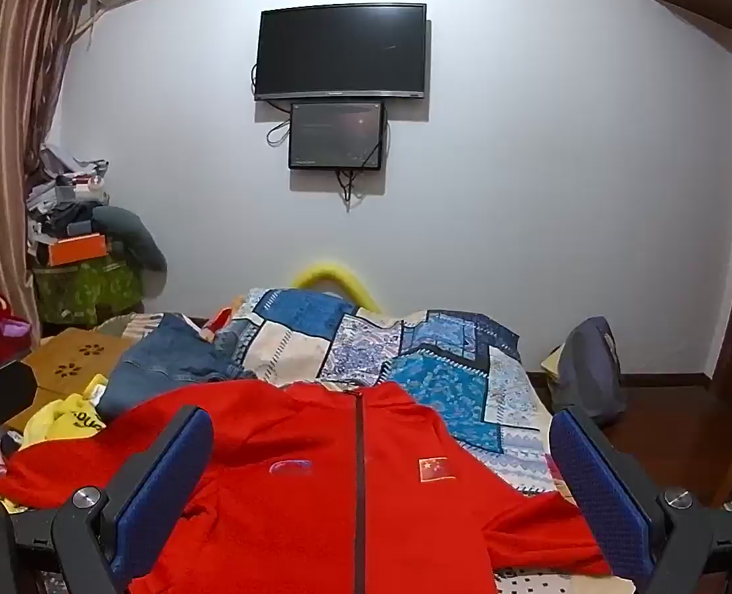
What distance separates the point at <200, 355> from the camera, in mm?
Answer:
about 677 millimetres
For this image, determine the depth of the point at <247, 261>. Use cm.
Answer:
about 183 centimetres
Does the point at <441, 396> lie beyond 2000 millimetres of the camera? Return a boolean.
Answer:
false
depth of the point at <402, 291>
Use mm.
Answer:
about 1779 millimetres
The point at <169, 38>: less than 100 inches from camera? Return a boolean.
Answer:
true
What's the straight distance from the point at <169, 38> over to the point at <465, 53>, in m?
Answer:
about 1.42 metres
